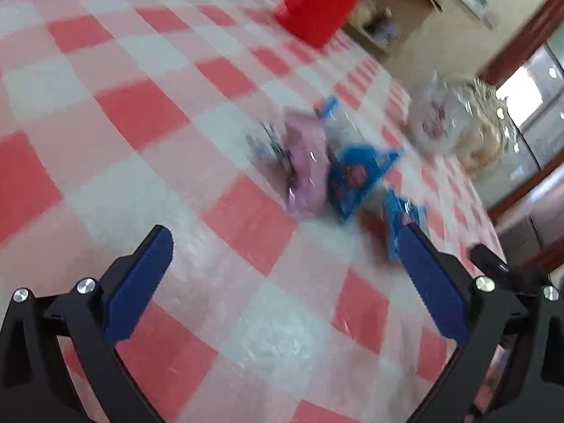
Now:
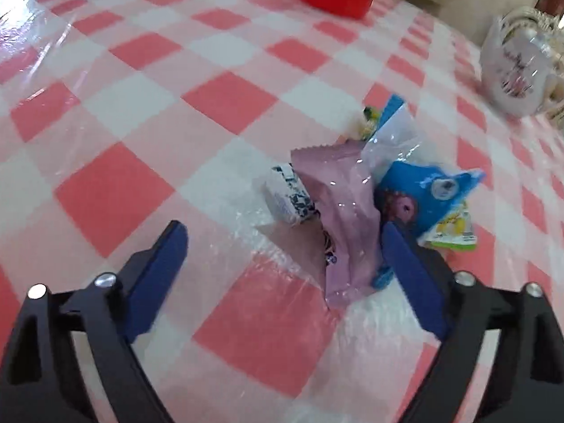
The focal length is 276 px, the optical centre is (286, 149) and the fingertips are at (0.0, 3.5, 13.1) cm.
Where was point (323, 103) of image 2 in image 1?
[285, 98]
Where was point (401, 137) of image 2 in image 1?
[345, 123]
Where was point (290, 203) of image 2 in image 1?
[270, 147]
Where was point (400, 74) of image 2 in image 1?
[341, 97]
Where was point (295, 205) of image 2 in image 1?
[272, 147]
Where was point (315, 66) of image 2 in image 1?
[281, 72]
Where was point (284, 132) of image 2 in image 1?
[260, 108]
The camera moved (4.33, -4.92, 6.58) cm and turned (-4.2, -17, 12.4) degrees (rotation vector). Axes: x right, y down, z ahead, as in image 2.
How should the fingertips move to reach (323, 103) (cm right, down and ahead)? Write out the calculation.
Same point in image 1: (285, 98)
Lens distortion: small
Corrected for the turn = (285, 98) rotated by (4.2, 17, -12.4) degrees = (355, 67)
Disparity in y = 67 - 103 = -36 px
Pixels from centre = 67 - 149 = -82 px
Depth = (focal length * move down - pixels from centre * move ahead) / disparity = (276 * (-4.92) - (-82) * 6.58) / (-36) = (-1357.92 - (-539.56)) / (-36) = -818.36 / (-36) = 22.7 cm
Right of the camera = (x - centre x) * depth / focal length = (323 - 286) * 22.7 / 276 = 3.0 cm
Down from the camera = (y - centre y) * depth / focal length = (103 - 149) * 22.7 / 276 = -3.8 cm
From the fingertips = (right, down, depth) - fingertips = (3.0, -3.8, 22.7) - (0.0, 3.5, 13.1) = (3.0, -7.3, 9.6) cm
Would closing now pinch that exact spot? no
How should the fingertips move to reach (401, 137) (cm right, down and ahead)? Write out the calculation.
Same point in image 1: (345, 123)
Lens distortion: small
Corrected for the turn = (345, 123) rotated by (4.2, 17, -12.4) degrees = (429, 75)
Disparity in y = 75 - 137 = -62 px
Pixels from centre = 75 - 149 = -74 px
Depth = (focal length * move down - pixels from centre * move ahead) / disparity = (276 * (-4.92) - (-74) * 6.58) / (-62) = (-1357.92 - (-486.92)) / (-62) = -871 / (-62) = 14.0 cm
Right of the camera ~ 6.3 cm
Down from the camera ~ -0.7 cm
From the fingertips = (right, down, depth) - fingertips = (6.3, -0.7, 14.0) - (0.0, 3.5, 13.1) = (6.3, -4.2, 0.9) cm
Would closing now pinch that exact spot? no
